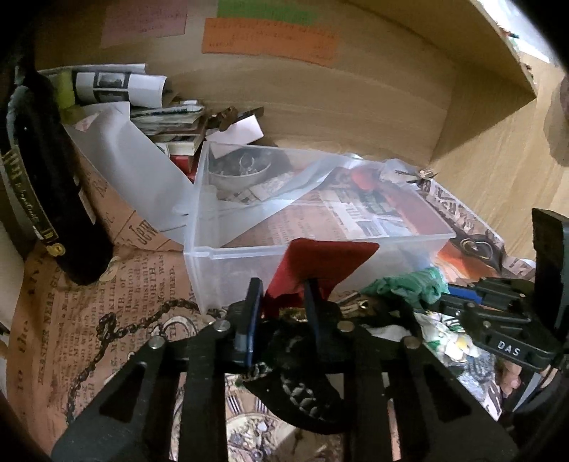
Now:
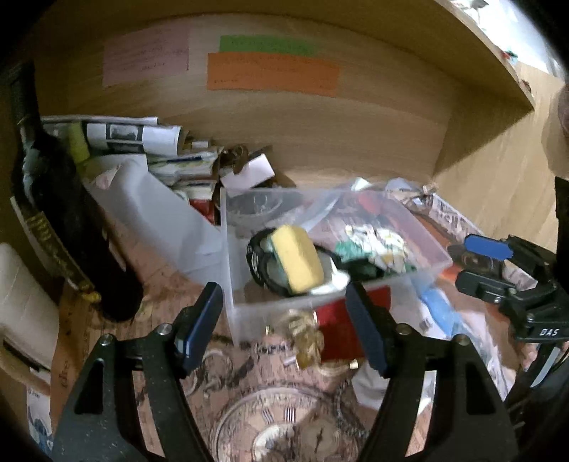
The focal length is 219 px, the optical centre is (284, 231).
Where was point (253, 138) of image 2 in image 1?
[244, 103]
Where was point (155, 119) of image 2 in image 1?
[142, 66]
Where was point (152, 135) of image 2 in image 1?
[138, 82]
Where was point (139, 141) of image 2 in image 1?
[125, 88]
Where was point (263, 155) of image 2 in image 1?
[253, 117]
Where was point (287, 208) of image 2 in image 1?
[276, 173]
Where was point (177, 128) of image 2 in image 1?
[164, 77]
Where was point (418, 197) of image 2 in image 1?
[415, 182]
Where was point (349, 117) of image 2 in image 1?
[346, 89]
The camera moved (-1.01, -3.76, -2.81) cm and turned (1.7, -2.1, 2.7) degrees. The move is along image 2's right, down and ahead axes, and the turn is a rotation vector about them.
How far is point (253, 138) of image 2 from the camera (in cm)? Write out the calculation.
In image 1: (244, 103)
Lens distortion: too large to triangulate
Depth by eye: about 33.3 cm
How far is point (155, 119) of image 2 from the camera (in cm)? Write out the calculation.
In image 1: (142, 66)
Lens distortion: too large to triangulate
Depth by eye: about 16.7 cm
